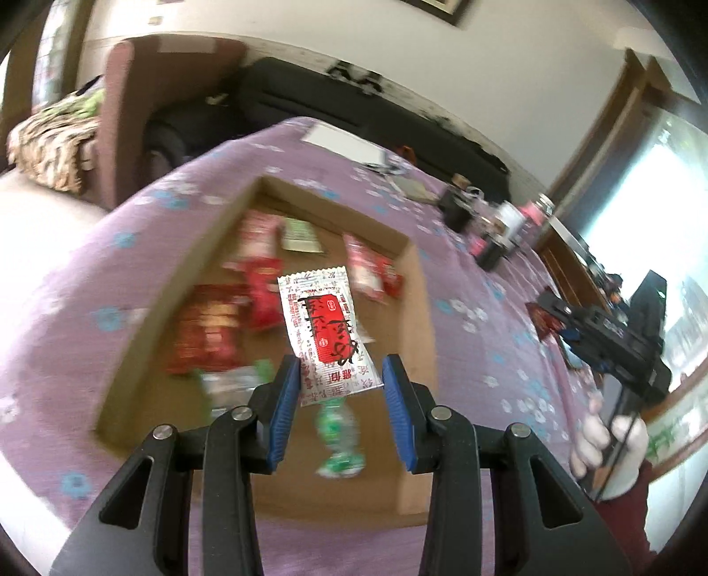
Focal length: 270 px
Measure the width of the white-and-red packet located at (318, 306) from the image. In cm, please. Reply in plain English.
Side to side, the width of the white-and-red packet located at (318, 306) is about 3.4 centimeters.
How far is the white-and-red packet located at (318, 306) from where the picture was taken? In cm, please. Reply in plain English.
The range from the camera to the white-and-red packet located at (318, 306) is 14.2 centimeters.
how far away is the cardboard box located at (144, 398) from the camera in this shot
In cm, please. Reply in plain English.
Measured from the camera, the cardboard box located at (144, 398) is 13.0 centimeters away.
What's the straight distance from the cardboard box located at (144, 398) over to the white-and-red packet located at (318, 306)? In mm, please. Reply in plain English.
The vector from the cardboard box located at (144, 398) to the white-and-red packet located at (318, 306) has a length of 128 millimeters.
